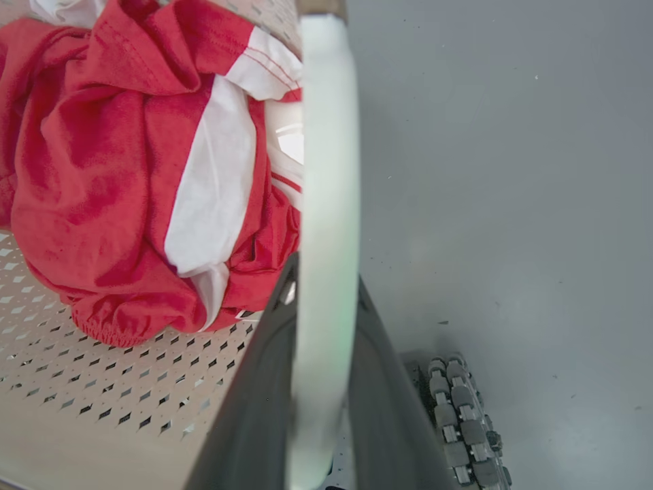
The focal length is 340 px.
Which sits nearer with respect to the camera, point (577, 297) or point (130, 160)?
point (130, 160)

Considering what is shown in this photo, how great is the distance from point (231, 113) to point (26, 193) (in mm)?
134

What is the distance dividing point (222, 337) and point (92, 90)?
18.0cm

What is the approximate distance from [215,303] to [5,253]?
16.8 centimetres

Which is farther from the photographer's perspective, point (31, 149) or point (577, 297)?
point (577, 297)

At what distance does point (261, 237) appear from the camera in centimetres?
22.5

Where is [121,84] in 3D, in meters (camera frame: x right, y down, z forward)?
(-0.117, -0.092, 0.184)

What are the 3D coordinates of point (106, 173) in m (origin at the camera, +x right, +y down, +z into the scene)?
(-0.126, -0.041, 0.186)

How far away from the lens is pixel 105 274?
194 mm

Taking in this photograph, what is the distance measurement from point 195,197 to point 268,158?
52mm

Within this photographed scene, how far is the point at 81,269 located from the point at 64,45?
135mm

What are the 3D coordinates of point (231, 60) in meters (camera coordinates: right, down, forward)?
(-0.055, -0.107, 0.191)

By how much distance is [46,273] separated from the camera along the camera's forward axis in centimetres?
20.5

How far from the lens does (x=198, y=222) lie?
0.660ft

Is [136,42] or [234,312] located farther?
[234,312]

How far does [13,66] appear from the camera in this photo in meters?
0.19

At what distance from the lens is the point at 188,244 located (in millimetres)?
203

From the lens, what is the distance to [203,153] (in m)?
0.19

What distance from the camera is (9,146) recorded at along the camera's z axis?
206 mm

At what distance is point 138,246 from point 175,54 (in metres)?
0.11

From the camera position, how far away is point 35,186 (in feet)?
0.63
